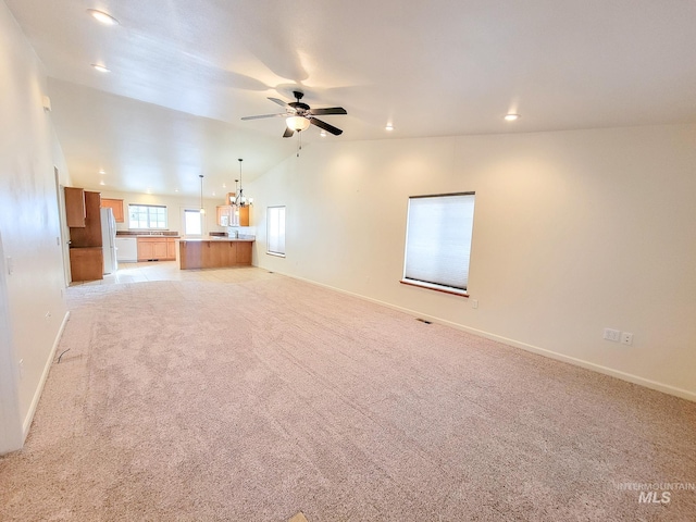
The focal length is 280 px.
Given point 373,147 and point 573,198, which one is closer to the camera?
point 573,198

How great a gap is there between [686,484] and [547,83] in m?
2.72

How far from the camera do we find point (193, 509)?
1.31m

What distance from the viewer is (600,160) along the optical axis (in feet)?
9.09

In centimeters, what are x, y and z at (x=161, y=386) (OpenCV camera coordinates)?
(-154, 104, 228)

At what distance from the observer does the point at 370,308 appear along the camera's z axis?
474 centimetres

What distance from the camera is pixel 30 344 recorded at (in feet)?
6.70

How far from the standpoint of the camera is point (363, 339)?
134 inches

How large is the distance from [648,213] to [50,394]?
17.4 ft

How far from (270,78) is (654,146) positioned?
368cm

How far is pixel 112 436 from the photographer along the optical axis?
1733 millimetres

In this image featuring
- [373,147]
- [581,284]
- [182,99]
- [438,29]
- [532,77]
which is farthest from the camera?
[373,147]

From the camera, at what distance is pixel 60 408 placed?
1979 mm

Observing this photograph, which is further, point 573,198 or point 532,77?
point 573,198

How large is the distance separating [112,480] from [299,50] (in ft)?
10.1

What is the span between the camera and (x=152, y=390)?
2.22 meters

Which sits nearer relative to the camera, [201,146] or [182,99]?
[182,99]

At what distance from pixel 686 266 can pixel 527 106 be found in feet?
6.51

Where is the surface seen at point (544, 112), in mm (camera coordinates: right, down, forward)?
(1848, -1397, 2602)

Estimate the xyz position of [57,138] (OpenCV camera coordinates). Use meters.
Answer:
(-5.52, -2.32, 5.25)

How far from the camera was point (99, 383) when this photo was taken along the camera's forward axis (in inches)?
90.5

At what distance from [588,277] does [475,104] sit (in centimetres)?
213

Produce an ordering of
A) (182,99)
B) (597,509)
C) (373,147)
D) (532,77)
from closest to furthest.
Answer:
(597,509), (532,77), (182,99), (373,147)
